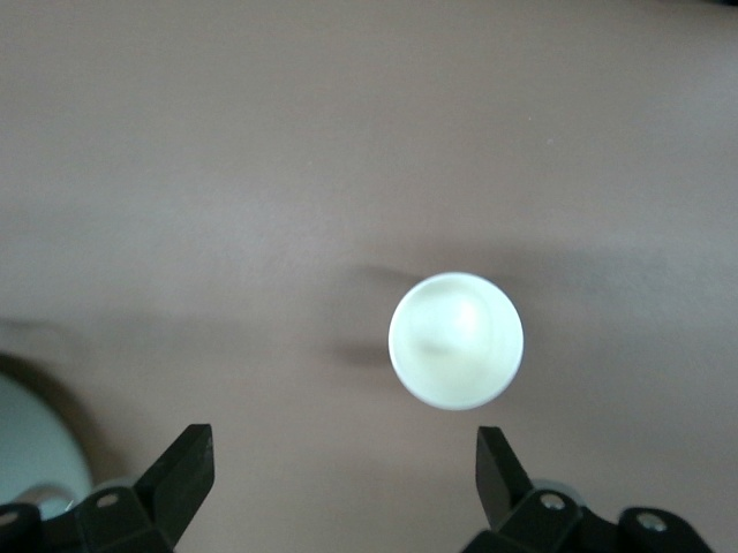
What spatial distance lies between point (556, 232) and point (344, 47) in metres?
0.21

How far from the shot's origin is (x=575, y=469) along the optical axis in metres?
0.34

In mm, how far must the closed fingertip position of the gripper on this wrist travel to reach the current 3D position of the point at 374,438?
190

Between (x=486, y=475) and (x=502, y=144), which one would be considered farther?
(x=502, y=144)

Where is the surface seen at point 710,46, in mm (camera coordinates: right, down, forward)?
(244, -170, 321)

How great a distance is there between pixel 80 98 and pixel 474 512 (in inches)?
17.21

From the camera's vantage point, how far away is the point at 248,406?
0.34 metres

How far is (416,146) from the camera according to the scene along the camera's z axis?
0.33 meters

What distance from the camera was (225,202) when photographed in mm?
336

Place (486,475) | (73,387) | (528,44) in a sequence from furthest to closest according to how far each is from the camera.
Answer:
(73,387), (528,44), (486,475)

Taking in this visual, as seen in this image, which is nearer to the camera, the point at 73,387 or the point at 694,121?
the point at 694,121

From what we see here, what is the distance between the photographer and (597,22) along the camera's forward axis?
0.32 metres

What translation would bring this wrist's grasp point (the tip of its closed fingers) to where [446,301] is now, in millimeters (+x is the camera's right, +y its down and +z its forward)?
(63, -48, 156)

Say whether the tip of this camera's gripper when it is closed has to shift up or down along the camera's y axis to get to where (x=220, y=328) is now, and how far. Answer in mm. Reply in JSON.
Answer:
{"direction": "up", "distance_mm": 26}

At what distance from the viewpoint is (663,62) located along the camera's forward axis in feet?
1.06

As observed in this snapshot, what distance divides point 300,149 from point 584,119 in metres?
0.21

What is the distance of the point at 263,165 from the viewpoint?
33.4 cm

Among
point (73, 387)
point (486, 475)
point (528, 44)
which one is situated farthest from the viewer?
point (73, 387)

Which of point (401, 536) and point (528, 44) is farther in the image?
point (401, 536)

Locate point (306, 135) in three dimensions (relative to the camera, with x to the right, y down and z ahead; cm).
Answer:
(-4.9, -10.9, 33.2)

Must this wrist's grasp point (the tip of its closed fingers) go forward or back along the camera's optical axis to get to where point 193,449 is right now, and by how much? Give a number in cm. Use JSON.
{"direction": "back", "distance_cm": 2.9}

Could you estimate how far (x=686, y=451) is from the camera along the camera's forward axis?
1.109 ft

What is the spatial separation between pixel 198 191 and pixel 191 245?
0.04 m

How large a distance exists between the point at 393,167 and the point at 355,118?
0.05 meters

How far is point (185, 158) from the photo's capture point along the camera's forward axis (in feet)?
1.10

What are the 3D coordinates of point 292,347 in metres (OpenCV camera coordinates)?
(-0.061, 0.050, 0.341)

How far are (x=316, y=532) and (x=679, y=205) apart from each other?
0.37 metres
